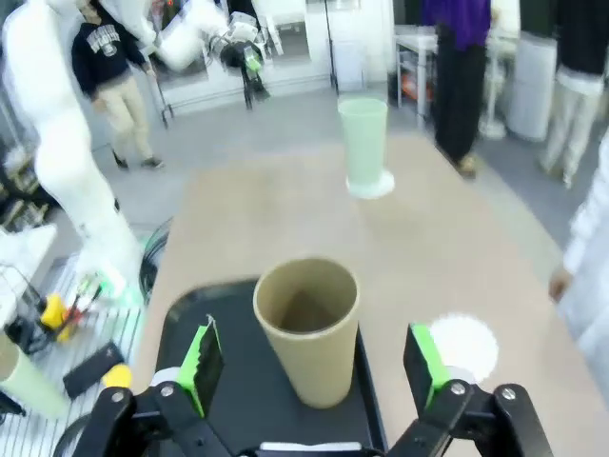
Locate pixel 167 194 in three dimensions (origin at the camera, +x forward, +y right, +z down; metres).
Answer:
(2.457, -1.071, -0.326)

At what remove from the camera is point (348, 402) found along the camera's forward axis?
1.148 feet

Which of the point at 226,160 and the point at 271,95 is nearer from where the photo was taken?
the point at 226,160

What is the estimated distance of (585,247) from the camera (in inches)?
20.93

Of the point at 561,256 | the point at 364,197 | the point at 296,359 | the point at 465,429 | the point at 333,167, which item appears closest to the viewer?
the point at 465,429

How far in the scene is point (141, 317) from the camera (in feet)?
2.17

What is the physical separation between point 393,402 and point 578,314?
0.47m

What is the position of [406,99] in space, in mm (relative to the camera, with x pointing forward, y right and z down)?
(3249, 996, -1413)

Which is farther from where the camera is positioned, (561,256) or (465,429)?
(561,256)

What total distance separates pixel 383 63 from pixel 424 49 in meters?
1.50

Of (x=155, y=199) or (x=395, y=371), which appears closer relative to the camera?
(x=395, y=371)

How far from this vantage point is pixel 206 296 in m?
0.49

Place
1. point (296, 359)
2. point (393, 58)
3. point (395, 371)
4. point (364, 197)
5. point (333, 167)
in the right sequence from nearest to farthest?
point (296, 359)
point (395, 371)
point (364, 197)
point (333, 167)
point (393, 58)

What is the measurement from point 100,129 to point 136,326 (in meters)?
3.91

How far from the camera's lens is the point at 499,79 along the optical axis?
237.7cm

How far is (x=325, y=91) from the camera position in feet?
12.39

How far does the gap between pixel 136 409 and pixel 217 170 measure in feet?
2.51

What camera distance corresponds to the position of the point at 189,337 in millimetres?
443

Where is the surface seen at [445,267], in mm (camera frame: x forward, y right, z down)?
(486, 203, 44)

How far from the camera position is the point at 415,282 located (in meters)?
0.47

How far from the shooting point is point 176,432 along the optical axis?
0.253 ft

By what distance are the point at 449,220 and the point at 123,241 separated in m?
0.66

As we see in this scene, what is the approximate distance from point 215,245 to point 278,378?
0.943ft
